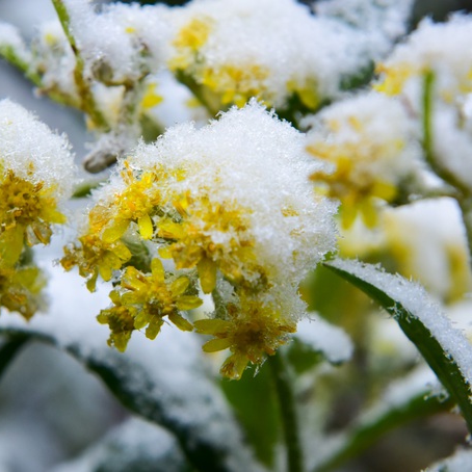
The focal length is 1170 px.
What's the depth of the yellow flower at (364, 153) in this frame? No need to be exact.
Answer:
19 cm
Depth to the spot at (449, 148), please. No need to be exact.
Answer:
19 cm
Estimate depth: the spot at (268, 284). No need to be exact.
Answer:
15 cm
